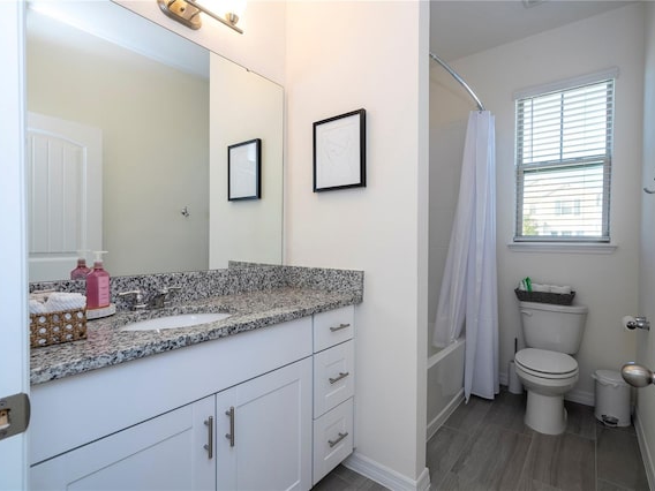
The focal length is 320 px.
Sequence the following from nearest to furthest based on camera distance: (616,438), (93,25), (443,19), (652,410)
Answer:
(93,25) → (652,410) → (616,438) → (443,19)

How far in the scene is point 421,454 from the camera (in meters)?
1.47

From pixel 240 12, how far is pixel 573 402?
10.6 ft

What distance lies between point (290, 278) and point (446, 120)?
204 cm

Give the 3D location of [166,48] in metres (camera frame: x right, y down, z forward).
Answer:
(-0.70, -0.86, 1.44)

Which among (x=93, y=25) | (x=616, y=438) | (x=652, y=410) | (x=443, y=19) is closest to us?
(x=93, y=25)

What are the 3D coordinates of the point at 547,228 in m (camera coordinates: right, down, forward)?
(1.67, -0.13, 2.39)

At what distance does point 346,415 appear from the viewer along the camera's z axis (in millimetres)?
1555

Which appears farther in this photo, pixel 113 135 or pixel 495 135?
pixel 495 135

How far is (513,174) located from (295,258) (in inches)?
74.3

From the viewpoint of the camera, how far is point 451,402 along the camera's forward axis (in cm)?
215

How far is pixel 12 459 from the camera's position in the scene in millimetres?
463

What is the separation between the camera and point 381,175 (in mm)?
1508

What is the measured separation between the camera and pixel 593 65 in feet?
7.19

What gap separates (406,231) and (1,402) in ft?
4.22

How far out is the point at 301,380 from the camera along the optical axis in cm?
132

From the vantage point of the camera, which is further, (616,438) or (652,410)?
(616,438)

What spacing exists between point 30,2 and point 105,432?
137 cm

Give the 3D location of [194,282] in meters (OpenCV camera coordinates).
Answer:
(-0.62, 0.18, 1.55)

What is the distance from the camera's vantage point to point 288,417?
1260mm

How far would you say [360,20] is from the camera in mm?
1566

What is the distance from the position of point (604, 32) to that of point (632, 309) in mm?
1878

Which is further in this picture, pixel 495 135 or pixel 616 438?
pixel 495 135
